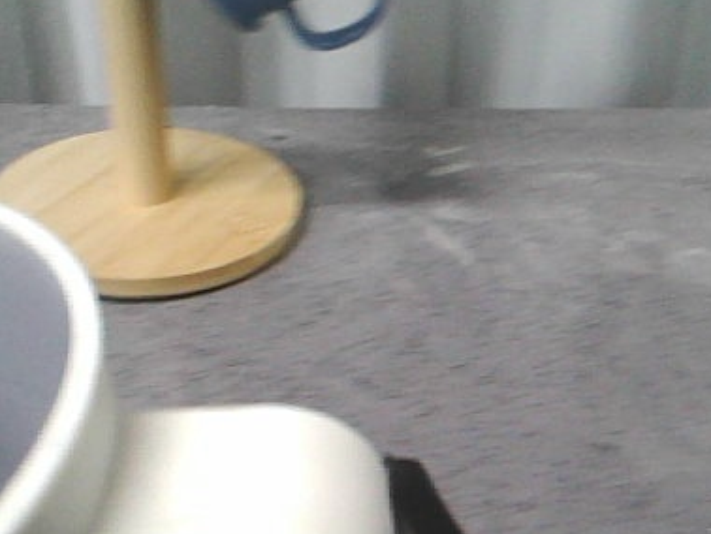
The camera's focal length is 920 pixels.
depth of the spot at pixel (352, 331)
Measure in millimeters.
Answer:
330
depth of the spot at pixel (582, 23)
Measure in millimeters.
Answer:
516
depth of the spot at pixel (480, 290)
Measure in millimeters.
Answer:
355
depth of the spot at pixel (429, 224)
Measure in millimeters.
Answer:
399
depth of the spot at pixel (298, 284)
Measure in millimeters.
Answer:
354
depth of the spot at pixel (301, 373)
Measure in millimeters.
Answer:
308
